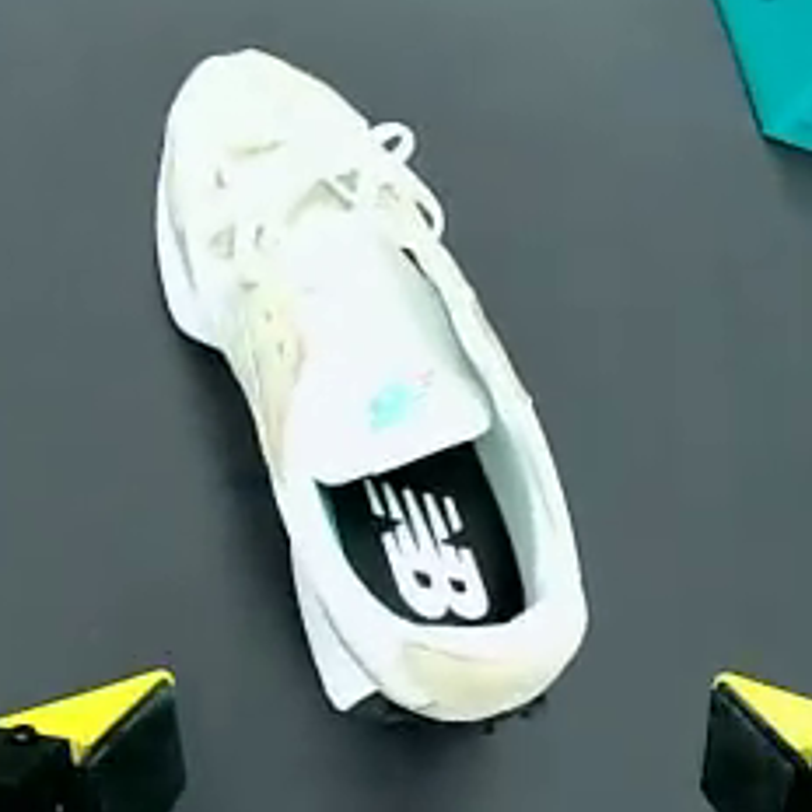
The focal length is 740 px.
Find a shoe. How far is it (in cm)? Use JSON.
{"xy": [309, 267], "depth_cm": 22.8}
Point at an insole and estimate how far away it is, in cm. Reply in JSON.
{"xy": [425, 540], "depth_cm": 22.4}
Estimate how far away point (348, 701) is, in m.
0.264
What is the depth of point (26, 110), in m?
0.313
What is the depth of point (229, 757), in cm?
25.8
